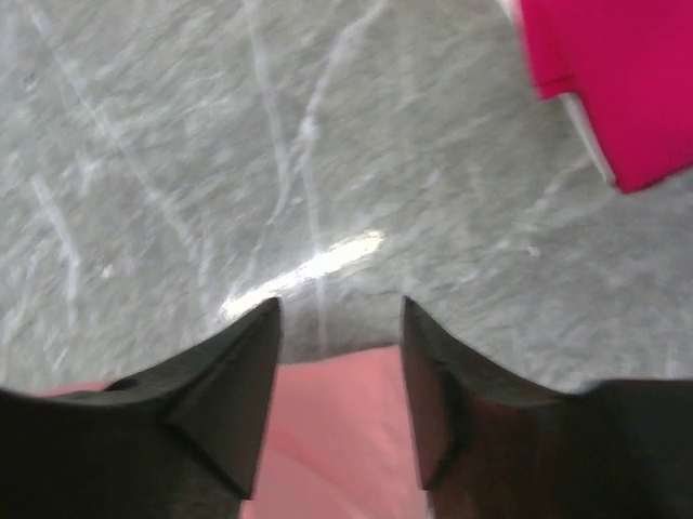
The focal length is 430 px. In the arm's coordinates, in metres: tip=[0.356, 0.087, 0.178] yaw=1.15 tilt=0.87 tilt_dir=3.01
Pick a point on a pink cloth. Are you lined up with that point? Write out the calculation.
Pink cloth: at (619, 53)
Going straight down, the gripper lands at: (423, 271)
Offset right in the picture ~ 0.107 m
Offset up in the picture ~ 0.114 m
Picture right, in the arm's axes = (cos(yaw), sin(yaw)) = (cos(1.15), sin(1.15)) = (0.408, 0.913)
Picture up, in the arm's axes = (-sin(yaw), cos(yaw)) = (-0.913, 0.408)
Move = offset right * picture right + offset up * picture up = 0.107 * (0.408, 0.913) + 0.114 * (-0.913, 0.408) = (-0.060, 0.144) m
New position = tip + move = (0.356, 0.087) + (-0.060, 0.144) = (0.296, 0.231) m
Length of the move = sqrt((-0.060)**2 + 0.144**2) = 0.156 m
Lined up (within 0.02 m)? 0.156 >= 0.02, so no
